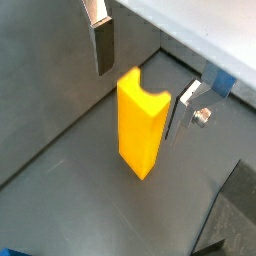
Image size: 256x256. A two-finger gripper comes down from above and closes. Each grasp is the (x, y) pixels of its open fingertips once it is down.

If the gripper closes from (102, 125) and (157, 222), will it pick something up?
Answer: No

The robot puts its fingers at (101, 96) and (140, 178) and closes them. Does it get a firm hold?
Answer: No

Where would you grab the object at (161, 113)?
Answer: [[115, 138], [154, 92]]

